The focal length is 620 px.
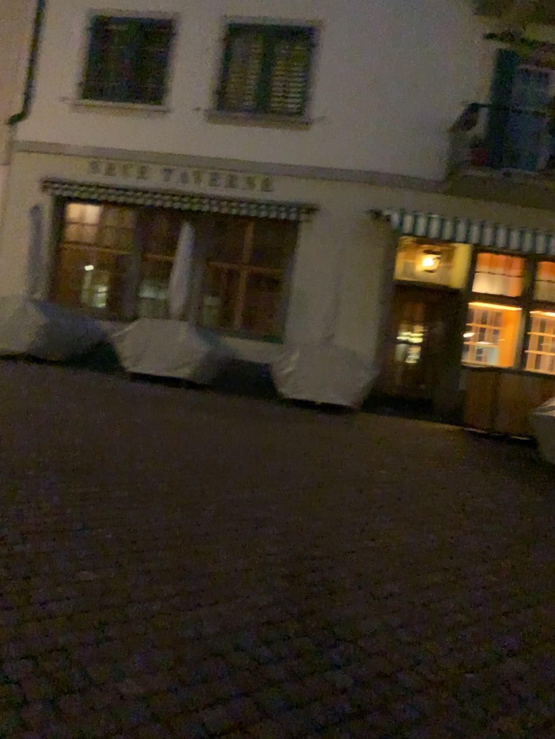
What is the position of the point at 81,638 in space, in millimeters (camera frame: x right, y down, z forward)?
(-703, 996, 2213)

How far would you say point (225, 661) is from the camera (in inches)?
87.0

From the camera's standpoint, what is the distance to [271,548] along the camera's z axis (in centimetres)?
331

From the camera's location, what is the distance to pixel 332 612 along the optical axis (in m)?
2.70

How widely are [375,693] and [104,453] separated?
9.63 ft

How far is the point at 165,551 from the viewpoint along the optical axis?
10.0 ft

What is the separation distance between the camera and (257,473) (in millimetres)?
4770

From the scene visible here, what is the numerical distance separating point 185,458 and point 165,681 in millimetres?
2822

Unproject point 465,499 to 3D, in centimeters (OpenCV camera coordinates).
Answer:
(149, 109, 486)

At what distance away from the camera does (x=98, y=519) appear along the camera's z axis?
333cm

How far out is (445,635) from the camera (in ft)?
8.65

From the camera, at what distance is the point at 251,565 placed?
3051mm

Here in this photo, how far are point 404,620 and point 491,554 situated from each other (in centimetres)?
126

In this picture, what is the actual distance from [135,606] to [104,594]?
0.51ft

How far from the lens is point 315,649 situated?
238 cm

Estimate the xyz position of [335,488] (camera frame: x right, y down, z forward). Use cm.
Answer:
(45, 96, 468)
